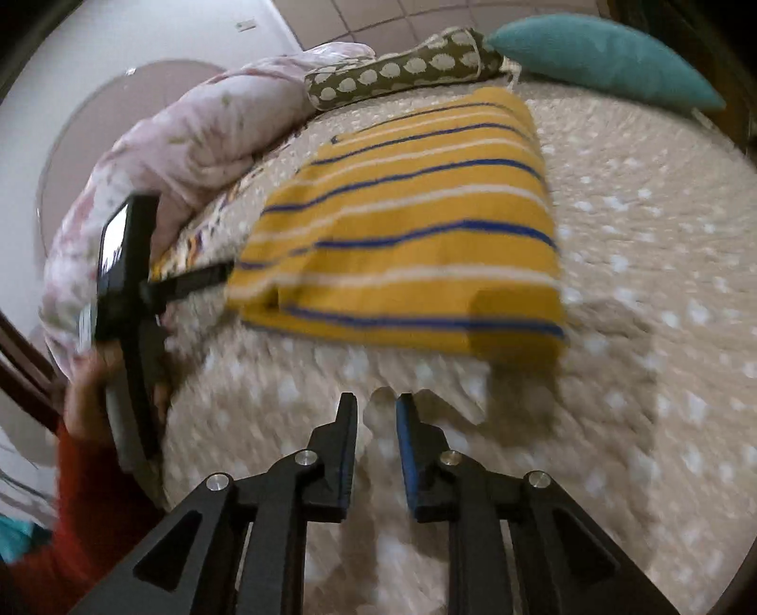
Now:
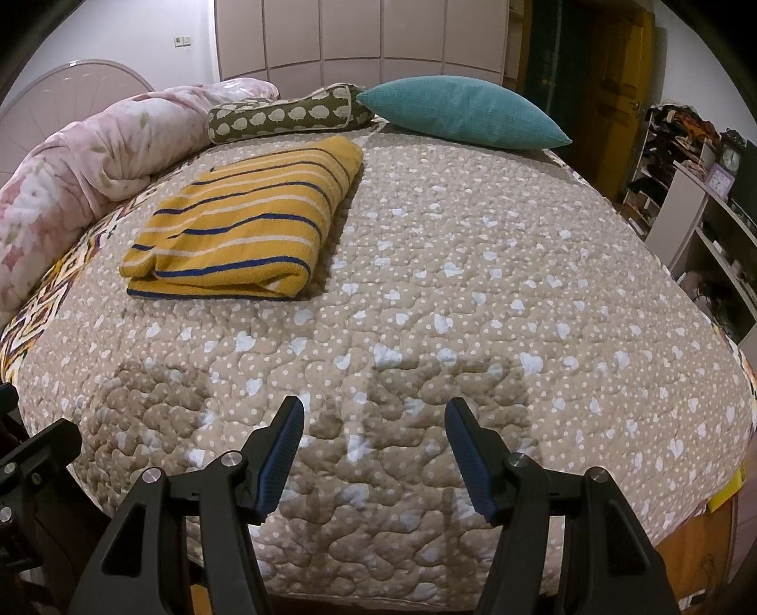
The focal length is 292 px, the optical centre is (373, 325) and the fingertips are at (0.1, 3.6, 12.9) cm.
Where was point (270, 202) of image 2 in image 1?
[468, 197]
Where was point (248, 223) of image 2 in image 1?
[437, 235]
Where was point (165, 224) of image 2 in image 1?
[282, 227]
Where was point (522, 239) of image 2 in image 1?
[741, 254]
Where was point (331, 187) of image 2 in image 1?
[541, 166]
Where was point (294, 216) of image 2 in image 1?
[521, 229]
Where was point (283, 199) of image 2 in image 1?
[492, 194]
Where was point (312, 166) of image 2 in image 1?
[502, 131]
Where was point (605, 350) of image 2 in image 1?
out of view
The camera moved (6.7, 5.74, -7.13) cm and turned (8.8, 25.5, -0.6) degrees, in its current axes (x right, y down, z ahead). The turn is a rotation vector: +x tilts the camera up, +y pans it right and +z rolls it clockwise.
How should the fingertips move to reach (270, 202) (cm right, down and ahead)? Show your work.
In image 1: (468, 197)
Lens distortion: too large to triangulate
Depth by eye ~ 20.7 cm
Right of the camera ~ -8.2 cm
Down from the camera ~ -9.8 cm
Offset = (right, down, depth) - fingertips = (-8.2, -9.8, 20.7) - (0.1, 3.6, 12.9) = (-8.3, -13.4, 7.8) cm
Between the fingers? no
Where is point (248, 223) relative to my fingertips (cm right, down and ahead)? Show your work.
In image 1: (437, 235)
Lens distortion: too large to triangulate
Depth by eye ~ 19.8 cm
Right of the camera ~ -9.5 cm
Down from the camera ~ -7.8 cm
Offset = (right, down, depth) - fingertips = (-9.5, -7.8, 19.8) - (0.1, 3.6, 12.9) = (-9.6, -11.4, 6.9) cm
Between the fingers? no
